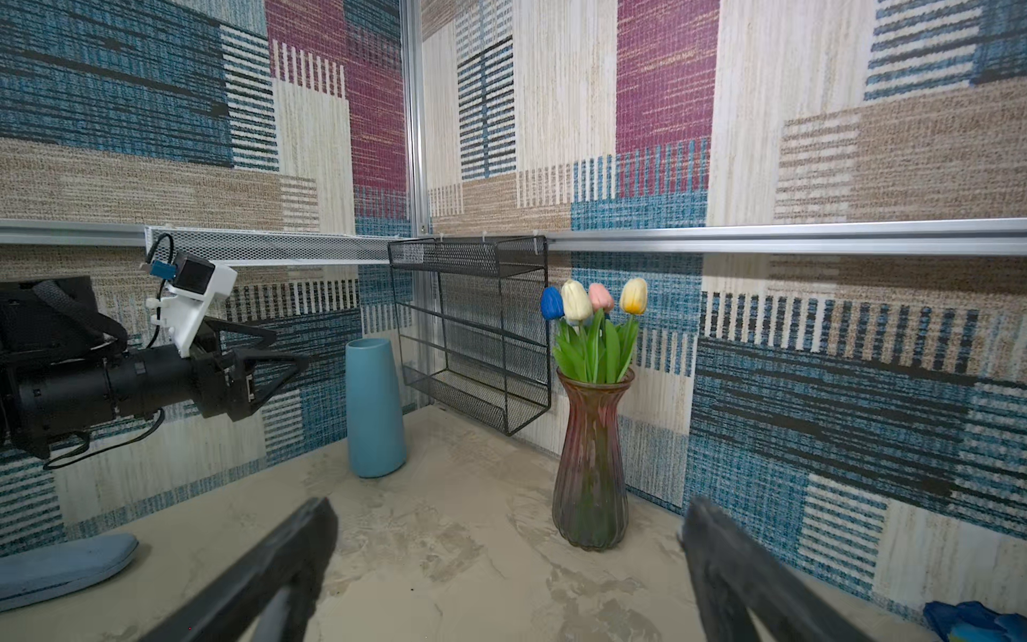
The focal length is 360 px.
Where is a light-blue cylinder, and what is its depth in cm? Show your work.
Position in the image: (376, 440)
Edges: (346, 410), (400, 405)
Size in the image = sqrt((400 - 346)^2 + (410 - 405)^2) = 54 px
Real size ≈ 8.8 cm
Depth = focal length * real size / size in the image = 360 * 8.8 / 54 = 58.7 cm
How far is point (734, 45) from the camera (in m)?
0.436
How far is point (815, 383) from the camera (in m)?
0.441
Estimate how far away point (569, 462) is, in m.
0.477
